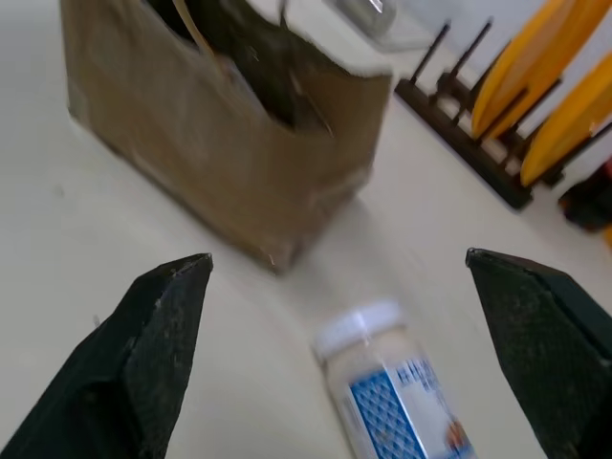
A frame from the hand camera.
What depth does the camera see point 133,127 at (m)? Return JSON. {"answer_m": 0.227}
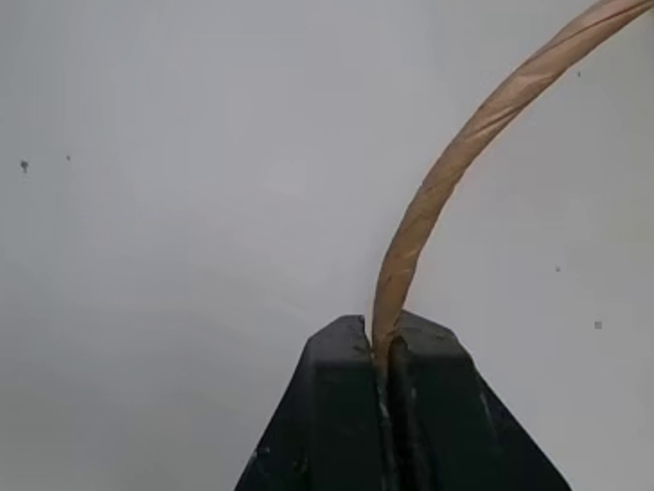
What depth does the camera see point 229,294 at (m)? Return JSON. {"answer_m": 0.114}
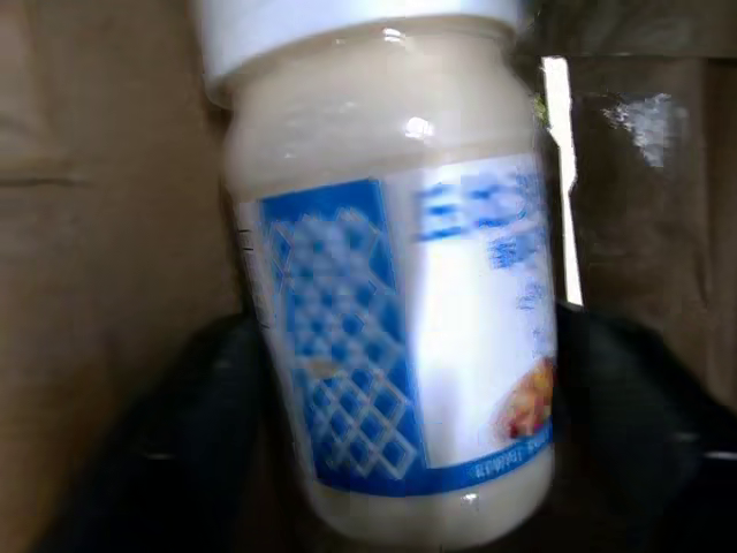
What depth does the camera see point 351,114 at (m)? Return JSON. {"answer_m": 0.066}
